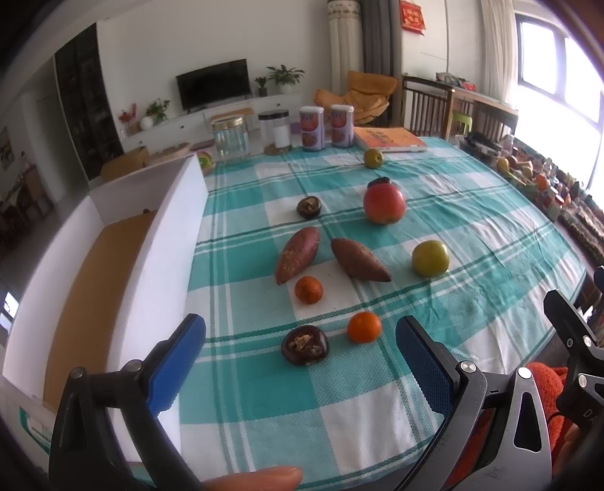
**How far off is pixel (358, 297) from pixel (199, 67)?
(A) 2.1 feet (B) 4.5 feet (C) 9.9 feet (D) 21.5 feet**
C

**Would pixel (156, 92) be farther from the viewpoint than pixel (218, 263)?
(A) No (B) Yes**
B

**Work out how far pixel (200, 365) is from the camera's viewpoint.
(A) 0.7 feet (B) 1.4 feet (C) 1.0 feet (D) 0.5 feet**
A

